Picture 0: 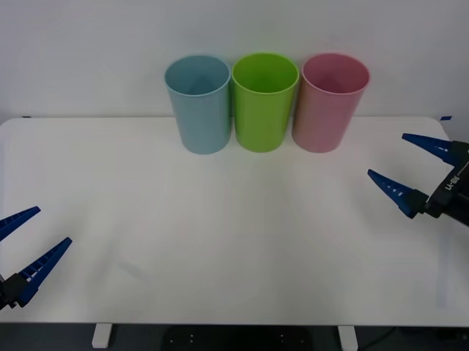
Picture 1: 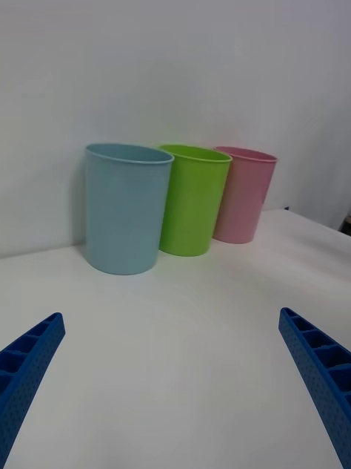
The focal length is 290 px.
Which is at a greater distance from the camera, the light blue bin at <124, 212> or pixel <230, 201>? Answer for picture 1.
pixel <230, 201>
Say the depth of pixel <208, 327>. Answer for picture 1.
0.443 m
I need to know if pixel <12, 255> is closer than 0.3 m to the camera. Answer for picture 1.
nope
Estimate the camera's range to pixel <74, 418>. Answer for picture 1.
0.303 m
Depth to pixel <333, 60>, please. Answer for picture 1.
0.887 m
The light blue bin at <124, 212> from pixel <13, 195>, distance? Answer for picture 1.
0.206 m
